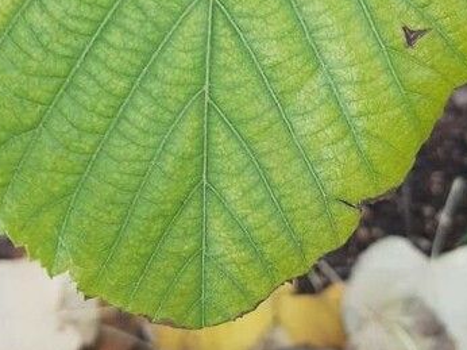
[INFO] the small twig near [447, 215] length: 30mm
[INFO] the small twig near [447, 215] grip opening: 5mm
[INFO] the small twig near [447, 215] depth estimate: 547mm
